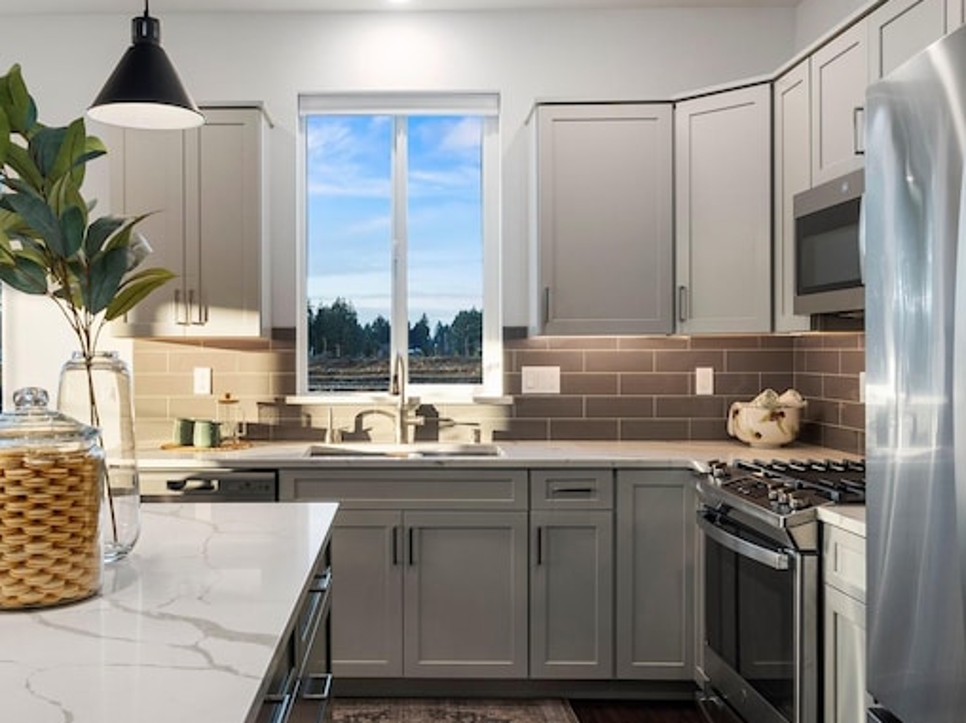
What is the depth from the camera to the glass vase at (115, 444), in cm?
148.7
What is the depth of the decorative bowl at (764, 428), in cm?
343.4
